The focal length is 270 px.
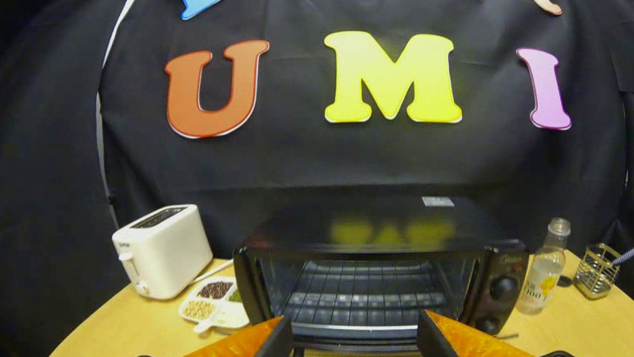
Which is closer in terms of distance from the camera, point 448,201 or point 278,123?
point 448,201

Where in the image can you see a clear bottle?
[543,266]

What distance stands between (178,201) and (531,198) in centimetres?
93.8

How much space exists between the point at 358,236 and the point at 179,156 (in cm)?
56.2

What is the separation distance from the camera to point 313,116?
1.921ft

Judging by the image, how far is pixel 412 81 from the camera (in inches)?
21.67

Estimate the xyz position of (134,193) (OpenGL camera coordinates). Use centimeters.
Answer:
(-54.8, -2.9, -64.4)

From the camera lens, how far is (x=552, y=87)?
47.3cm

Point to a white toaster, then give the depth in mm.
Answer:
[163, 248], 403 mm

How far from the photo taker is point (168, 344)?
0.277 meters

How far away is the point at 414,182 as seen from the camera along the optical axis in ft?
1.853

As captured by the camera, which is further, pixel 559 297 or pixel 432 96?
pixel 432 96

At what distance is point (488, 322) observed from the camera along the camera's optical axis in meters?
0.204

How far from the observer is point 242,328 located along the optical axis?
0.321 m

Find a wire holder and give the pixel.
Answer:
(599, 271)

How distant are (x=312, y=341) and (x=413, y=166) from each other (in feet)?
1.497

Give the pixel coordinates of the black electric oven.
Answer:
(376, 237)

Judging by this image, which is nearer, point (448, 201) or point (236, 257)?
point (236, 257)

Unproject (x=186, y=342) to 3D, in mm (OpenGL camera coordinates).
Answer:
(-213, -265, -287)

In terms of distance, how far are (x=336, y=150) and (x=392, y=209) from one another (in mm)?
274

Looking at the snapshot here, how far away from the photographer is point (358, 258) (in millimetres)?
225
